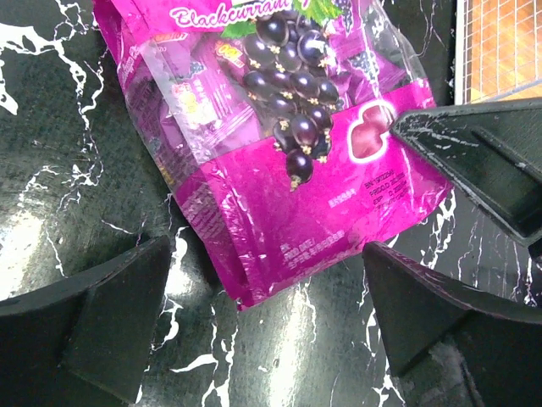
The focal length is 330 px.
Prompt: Could you check if the spot at pixel x=133, y=158 is closer to the camera than 20 inches?
Response: yes

Prompt: I need to know if the spot at pixel x=362, y=341 is closer than 4.4 inches to the camera.
Response: no

Prompt: What's farther from the viewpoint: the spot at pixel x=210, y=303 or the spot at pixel x=243, y=231? Tell me briefly.
Response: The spot at pixel x=210, y=303 lies farther out.

Prompt: Say the depth of the spot at pixel x=16, y=51. Tell me briefly.
Response: About 5.9 inches.

